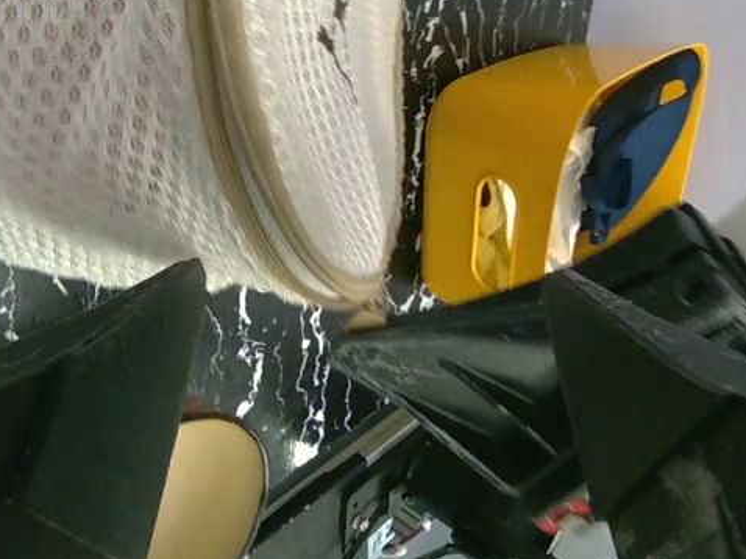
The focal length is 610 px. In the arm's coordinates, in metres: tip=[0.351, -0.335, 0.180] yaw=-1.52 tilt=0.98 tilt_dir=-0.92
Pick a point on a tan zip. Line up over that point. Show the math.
Tan zip: pixel (252, 183)
Going straight down, the gripper lands at: (333, 258)
Offset right in the picture ≈ -0.024 m
Offset up in the picture ≈ 0.027 m
Picture right, in the arm's axes = (cos(yaw), sin(yaw)) = (cos(-1.52), sin(-1.52)) = (0.051, -0.999)
Picture up, in the arm's axes = (-sin(yaw), cos(yaw)) = (0.999, 0.051)
Move = offset right × picture right + offset up × picture up = -0.024 × (0.051, -0.999) + 0.027 × (0.999, 0.051) = (0.026, 0.025) m
New position = tip + move = (0.351, -0.335) + (0.026, 0.025) = (0.377, -0.310) m
Distance to move = √(0.026² + 0.025²) = 0.036 m
Lined up already (within 0.02 m)? 0.036 ≥ 0.02, so no
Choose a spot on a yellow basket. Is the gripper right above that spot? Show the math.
Yellow basket: pixel (504, 122)
Going straight down, the gripper lands at: (333, 258)
Offset right in the picture ≈ 0.242 m
Offset up in the picture ≈ -0.024 m (measured in the arm's xy plane; from this camera angle, the point appears above the landing spot)
Picture right, in the arm's axes = (cos(yaw), sin(yaw)) = (cos(-1.52), sin(-1.52)) = (0.051, -0.999)
Picture up, in the arm's axes = (-sin(yaw), cos(yaw)) = (0.999, 0.051)
Move = offset right × picture right + offset up × picture up = 0.242 × (0.051, -0.999) + (-0.024) × (0.999, 0.051) = (-0.012, -0.243) m
New position = tip + move = (0.351, -0.335) + (-0.012, -0.243) = (0.339, -0.578) m
Distance to move = √((-0.012)² + (-0.243)²) = 0.243 m
Lined up (within 0.02 m)? 0.243 ≥ 0.02, so no
